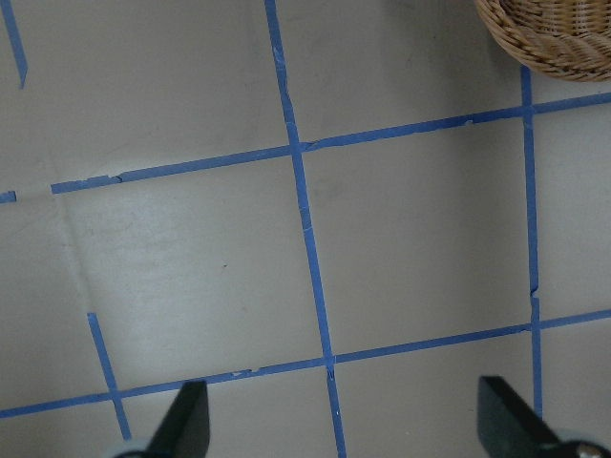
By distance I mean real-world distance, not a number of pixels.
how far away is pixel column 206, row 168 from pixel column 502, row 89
Approximately 303mm.
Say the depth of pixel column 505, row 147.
Looks like 451mm.
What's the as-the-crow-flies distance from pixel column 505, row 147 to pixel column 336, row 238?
It comes to 195mm.
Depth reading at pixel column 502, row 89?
That's 437mm.
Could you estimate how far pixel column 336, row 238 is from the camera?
I'd estimate 467mm.
